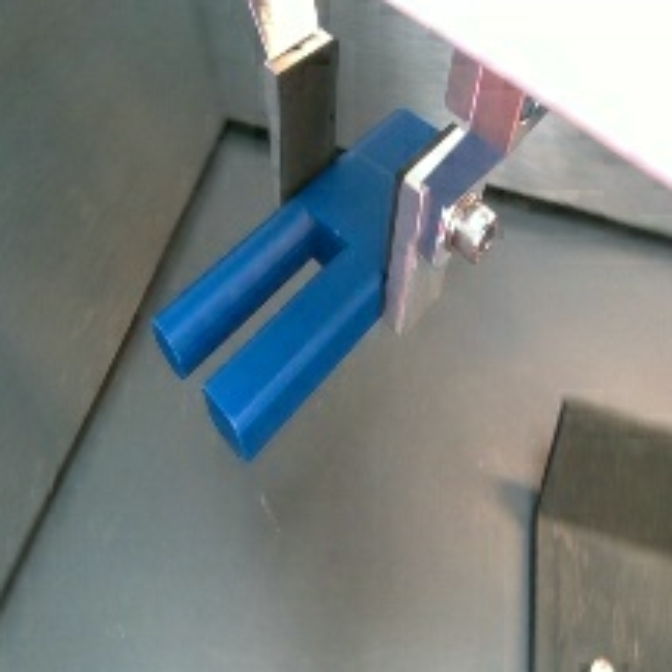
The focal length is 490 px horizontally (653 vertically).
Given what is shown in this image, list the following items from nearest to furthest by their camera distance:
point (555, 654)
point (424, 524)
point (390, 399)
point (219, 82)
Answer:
1. point (555, 654)
2. point (424, 524)
3. point (390, 399)
4. point (219, 82)

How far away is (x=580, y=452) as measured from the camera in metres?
0.20

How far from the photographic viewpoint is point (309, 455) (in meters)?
0.23

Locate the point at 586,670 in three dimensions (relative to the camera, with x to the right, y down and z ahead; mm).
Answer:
(95, 96, 186)

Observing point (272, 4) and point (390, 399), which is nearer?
point (272, 4)

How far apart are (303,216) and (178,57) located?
18.5cm

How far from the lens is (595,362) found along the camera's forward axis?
0.26m

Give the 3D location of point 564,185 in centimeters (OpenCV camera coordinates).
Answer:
(13.4, -6.6, 29.0)

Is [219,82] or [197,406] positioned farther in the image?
[219,82]

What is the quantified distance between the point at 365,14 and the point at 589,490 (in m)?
0.23

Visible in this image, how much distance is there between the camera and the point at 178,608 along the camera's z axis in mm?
195

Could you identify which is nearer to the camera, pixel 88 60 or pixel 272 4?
pixel 272 4

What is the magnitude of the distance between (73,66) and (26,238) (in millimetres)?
73

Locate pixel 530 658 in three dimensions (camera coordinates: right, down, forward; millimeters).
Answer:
(77, 96, 193)

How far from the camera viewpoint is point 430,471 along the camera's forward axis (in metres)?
0.23

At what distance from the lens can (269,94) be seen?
0.14m

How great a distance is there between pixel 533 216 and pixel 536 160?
25 mm

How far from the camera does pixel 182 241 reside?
0.914ft

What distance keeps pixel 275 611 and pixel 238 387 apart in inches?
4.07

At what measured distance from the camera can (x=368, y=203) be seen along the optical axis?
157 millimetres

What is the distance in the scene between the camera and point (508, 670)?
0.628 ft

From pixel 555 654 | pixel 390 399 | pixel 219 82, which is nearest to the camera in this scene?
pixel 555 654

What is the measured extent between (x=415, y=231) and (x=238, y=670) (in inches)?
5.71
